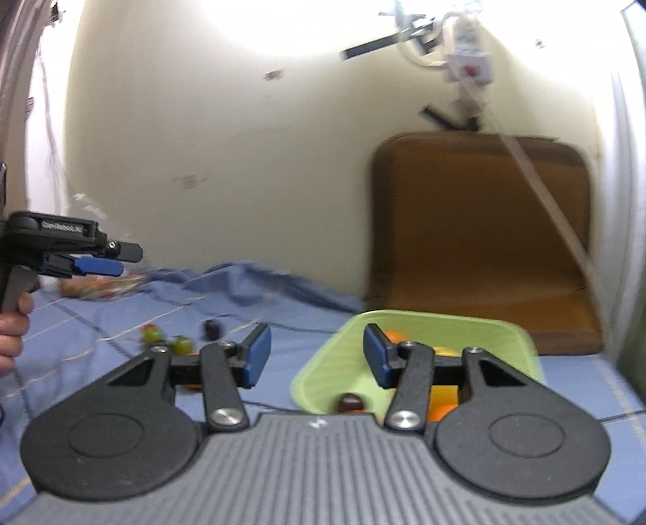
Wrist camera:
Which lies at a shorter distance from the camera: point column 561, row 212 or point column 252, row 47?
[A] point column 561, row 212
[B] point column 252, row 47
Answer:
A
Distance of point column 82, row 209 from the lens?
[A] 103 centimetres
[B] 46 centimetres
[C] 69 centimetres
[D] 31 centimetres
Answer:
B
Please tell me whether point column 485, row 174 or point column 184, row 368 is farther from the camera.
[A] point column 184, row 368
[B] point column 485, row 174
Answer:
B
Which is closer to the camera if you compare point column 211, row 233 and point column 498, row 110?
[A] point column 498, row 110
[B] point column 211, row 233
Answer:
A
